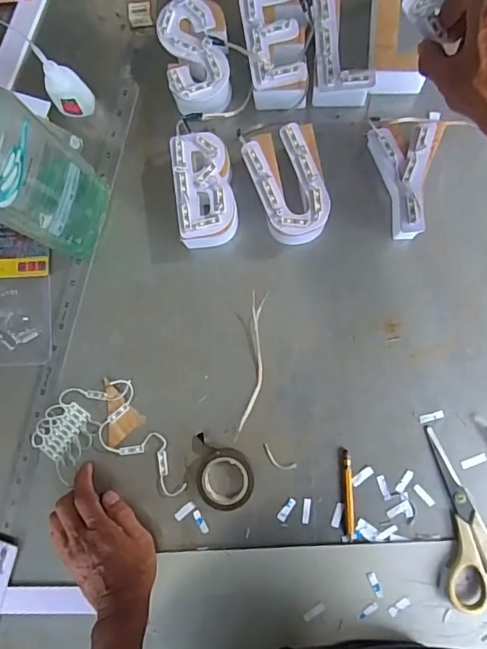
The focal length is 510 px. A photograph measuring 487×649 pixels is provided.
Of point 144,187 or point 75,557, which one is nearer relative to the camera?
point 75,557

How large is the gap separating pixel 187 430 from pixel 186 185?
10.25 inches

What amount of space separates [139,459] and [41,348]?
0.547 ft

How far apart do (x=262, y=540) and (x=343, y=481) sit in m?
0.106

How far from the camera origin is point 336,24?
51.6 cm

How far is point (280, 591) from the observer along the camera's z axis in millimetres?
535

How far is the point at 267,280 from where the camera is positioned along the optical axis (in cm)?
55.4

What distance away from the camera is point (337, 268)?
557 mm

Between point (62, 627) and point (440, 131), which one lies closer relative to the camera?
point (440, 131)

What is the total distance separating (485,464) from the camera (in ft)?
1.719

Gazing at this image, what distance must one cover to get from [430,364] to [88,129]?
480 millimetres

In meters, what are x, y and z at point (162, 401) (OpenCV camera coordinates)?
(-0.090, 0.085, 0.555)

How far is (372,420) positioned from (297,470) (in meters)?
0.095

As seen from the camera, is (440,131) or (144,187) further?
(144,187)

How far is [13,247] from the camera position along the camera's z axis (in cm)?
58.3

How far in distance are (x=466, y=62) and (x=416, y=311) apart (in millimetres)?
241

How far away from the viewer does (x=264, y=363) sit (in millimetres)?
551

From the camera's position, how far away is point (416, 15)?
0.438m

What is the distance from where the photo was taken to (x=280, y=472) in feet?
1.769

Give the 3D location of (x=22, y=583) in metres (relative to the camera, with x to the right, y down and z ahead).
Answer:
(-0.245, 0.287, 0.557)

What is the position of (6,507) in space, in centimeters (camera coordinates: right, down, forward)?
(-26.1, 20.1, 55.2)
